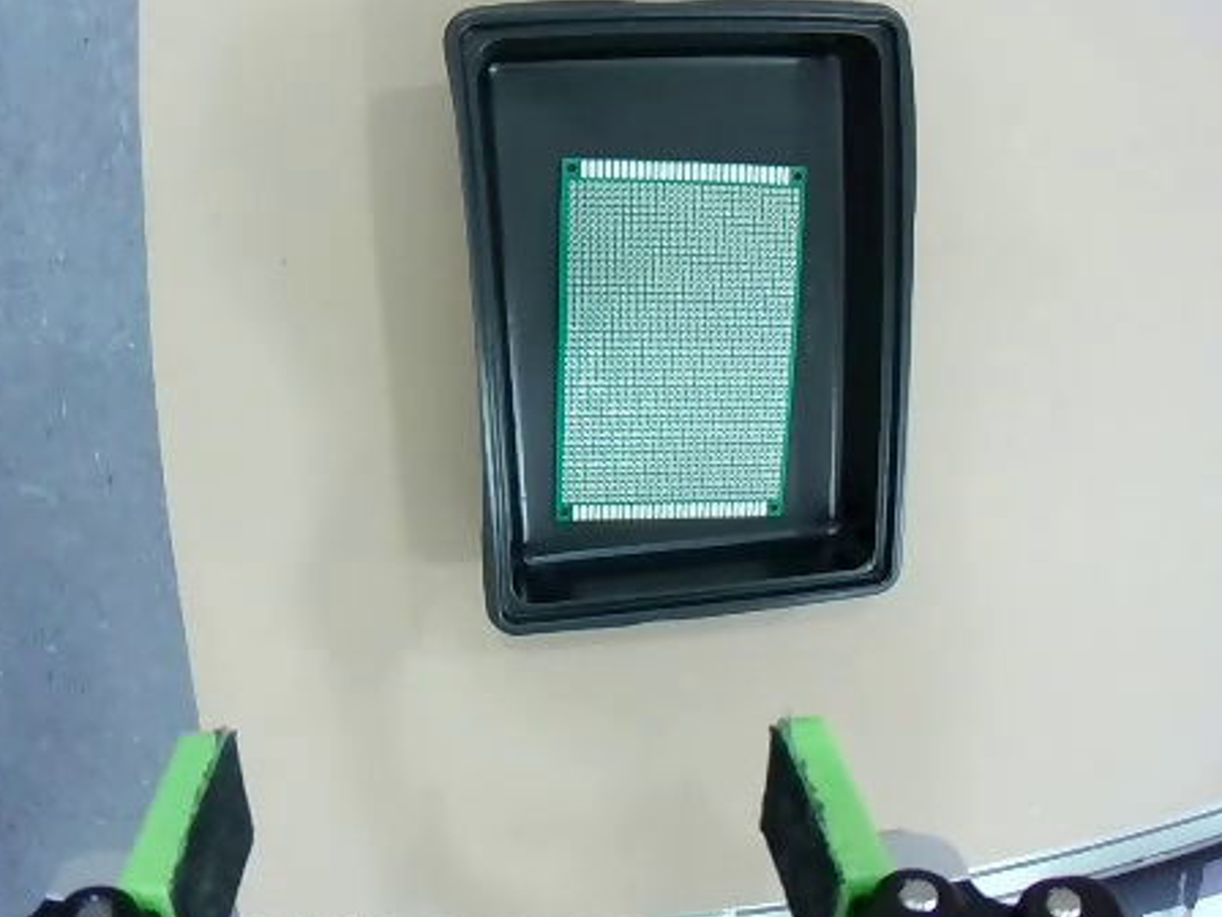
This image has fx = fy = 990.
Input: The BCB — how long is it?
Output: 11.8 cm.
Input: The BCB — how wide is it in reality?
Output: 8.1 cm.
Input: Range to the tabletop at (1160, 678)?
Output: 37.5 cm.
